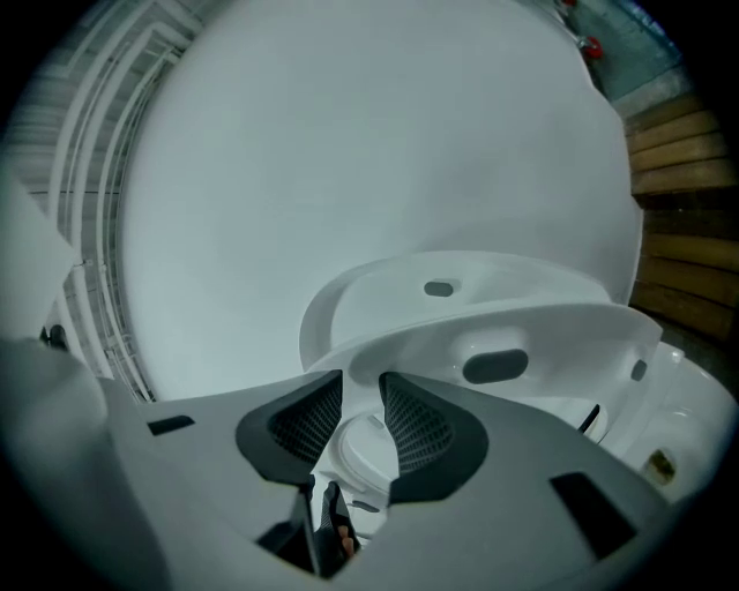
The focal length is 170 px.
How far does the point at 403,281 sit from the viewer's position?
0.859ft

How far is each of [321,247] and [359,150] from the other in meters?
0.197

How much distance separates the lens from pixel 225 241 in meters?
0.353

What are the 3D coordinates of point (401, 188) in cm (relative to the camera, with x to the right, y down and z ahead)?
(6.3, -18.0, 27.5)

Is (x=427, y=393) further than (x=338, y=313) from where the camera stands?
No

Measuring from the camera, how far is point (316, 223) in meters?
0.304

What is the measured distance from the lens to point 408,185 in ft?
0.895

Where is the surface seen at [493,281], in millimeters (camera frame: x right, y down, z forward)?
(187, -16, 221)

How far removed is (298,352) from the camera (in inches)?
14.23

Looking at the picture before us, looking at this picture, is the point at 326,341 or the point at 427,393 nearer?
the point at 427,393

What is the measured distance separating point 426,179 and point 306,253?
25.7 cm

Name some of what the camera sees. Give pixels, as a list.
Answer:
- grey bumper (497, 368)

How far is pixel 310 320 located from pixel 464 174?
15.34 inches

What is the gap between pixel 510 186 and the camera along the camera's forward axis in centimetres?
24.3

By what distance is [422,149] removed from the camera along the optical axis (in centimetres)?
25.6

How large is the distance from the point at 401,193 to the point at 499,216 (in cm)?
18.6

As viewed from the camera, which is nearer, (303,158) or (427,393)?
(427,393)

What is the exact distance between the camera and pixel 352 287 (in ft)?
0.970
